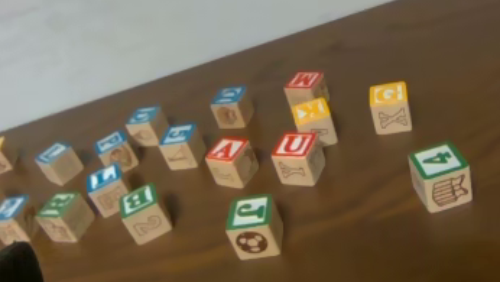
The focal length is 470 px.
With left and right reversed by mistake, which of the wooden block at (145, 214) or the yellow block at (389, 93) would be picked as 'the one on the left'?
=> the yellow block
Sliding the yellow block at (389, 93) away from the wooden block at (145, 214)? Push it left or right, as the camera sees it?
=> right
